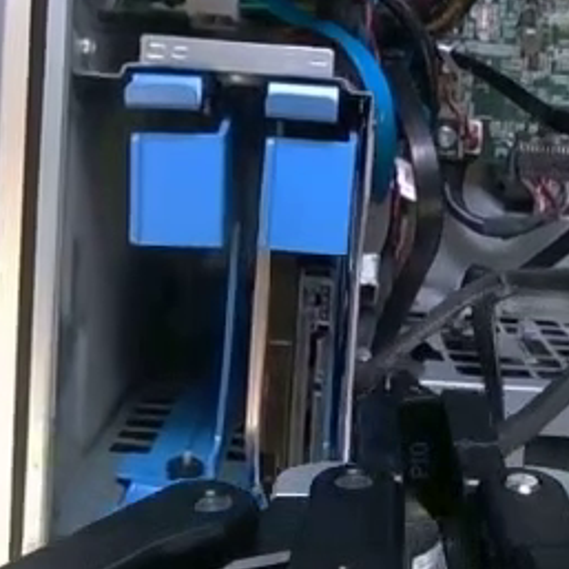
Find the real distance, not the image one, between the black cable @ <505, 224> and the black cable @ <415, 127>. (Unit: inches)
4.3
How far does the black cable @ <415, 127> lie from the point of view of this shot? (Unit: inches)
9.3
